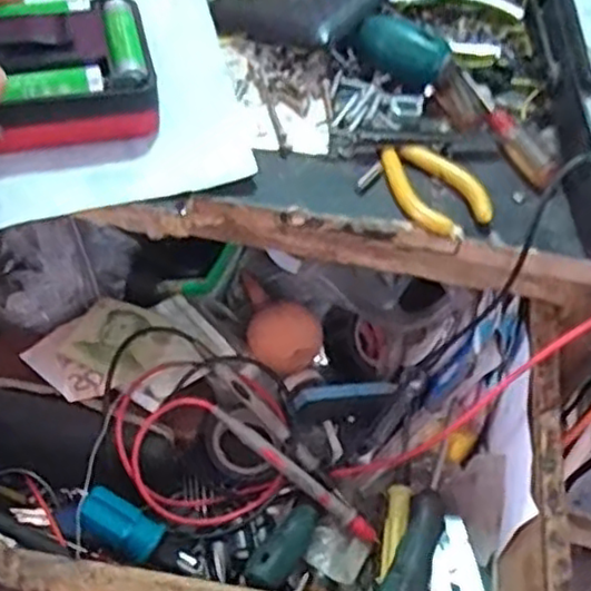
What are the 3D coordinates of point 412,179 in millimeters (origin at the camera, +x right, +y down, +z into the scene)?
(61, -60, 414)

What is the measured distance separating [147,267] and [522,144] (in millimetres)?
260

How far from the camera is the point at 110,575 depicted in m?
0.34

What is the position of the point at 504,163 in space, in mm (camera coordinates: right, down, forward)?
(114, -70, 431)

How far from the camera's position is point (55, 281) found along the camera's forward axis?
19.52 inches

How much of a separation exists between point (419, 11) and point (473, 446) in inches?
10.96

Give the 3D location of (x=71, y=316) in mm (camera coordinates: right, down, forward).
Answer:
(-151, 16, 502)

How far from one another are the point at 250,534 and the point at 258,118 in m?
0.24

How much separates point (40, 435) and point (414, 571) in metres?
0.23

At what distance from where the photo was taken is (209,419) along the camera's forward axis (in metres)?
0.48

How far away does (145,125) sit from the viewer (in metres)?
0.40

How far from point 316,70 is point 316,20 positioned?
27 millimetres

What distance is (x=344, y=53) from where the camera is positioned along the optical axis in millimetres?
474

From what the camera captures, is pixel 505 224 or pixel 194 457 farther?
pixel 194 457

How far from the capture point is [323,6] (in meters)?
0.46

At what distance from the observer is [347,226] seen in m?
0.39

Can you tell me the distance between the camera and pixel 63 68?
39.1cm

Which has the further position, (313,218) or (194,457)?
(194,457)

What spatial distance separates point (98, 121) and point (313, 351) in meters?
0.21

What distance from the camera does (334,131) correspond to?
0.43 meters
